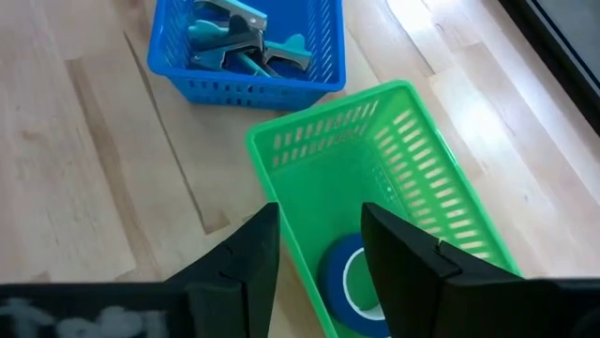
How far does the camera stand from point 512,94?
0.29 metres

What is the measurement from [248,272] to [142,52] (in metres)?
0.23

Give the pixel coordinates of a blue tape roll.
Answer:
(349,282)

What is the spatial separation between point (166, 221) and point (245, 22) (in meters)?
0.14

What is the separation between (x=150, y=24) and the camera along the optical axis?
237 mm

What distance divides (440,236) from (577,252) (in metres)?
0.14

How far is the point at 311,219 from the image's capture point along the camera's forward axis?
8.39 inches

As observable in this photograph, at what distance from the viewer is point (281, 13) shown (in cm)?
26.0

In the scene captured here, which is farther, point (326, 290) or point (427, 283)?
point (326, 290)

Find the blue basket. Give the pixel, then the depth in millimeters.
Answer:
[251,91], 197 millimeters

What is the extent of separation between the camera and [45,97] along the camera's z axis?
205mm

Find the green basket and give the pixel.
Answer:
(412, 160)

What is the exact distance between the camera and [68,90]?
8.24 inches

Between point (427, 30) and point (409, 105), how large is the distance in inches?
5.55

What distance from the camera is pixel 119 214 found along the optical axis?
0.19 m

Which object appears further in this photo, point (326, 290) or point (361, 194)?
point (361, 194)

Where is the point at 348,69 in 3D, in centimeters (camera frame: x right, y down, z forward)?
(4.3, -8.3, 25.9)

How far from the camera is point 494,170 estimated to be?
0.26 meters

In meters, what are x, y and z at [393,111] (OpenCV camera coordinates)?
(0.065, -0.039, 0.209)

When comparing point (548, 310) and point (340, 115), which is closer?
point (548, 310)
